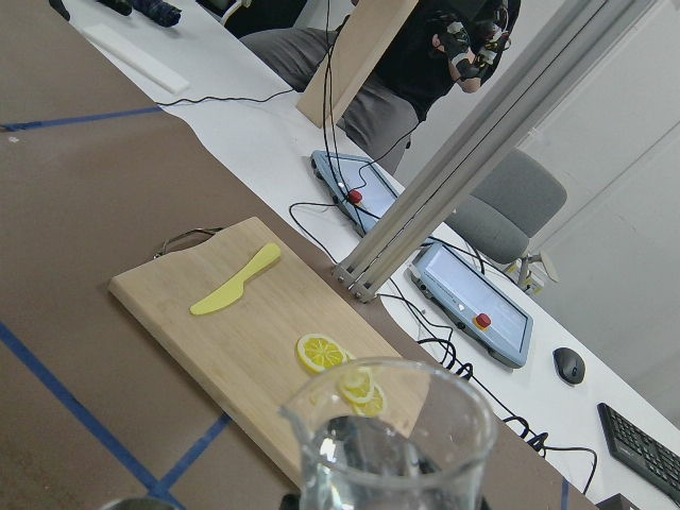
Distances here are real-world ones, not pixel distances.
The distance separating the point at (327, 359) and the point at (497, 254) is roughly 166.8 cm.
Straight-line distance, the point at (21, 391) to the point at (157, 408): 10.3 cm.
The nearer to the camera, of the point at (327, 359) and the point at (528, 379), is the point at (327, 359).
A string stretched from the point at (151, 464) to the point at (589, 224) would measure 239.5 cm.
